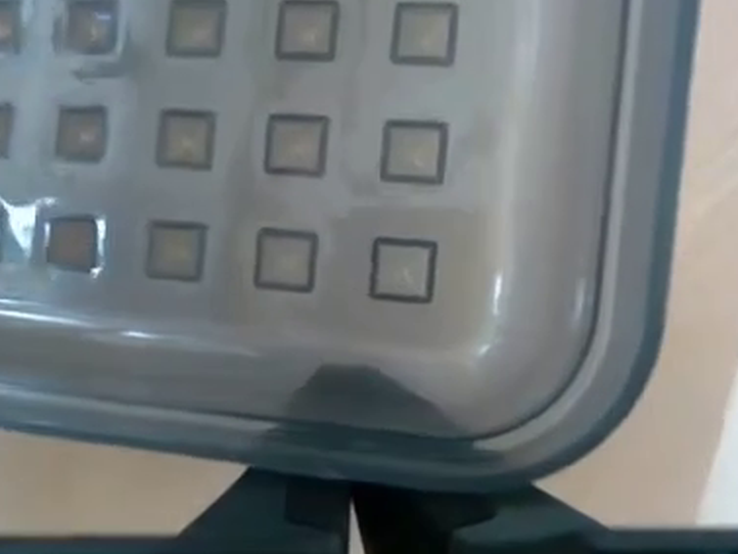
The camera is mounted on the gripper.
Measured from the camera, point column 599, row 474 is 13 cm away.
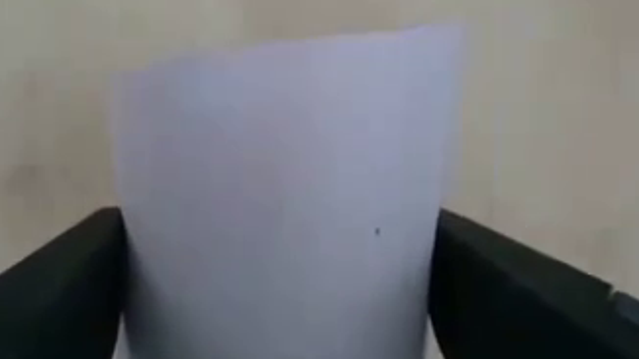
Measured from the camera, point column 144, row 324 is 9 cm away.
